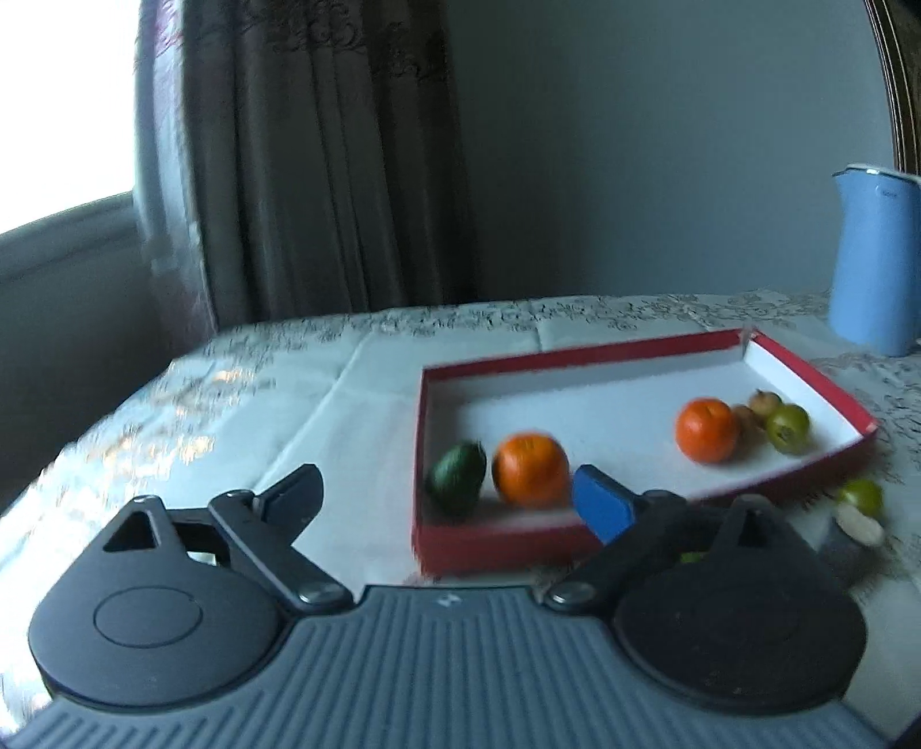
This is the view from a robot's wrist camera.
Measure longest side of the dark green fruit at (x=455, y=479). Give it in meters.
~0.041 meters
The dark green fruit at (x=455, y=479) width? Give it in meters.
~0.028 meters
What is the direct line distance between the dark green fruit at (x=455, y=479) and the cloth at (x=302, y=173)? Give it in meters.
~0.717 meters
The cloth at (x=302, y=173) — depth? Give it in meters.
~0.724 meters
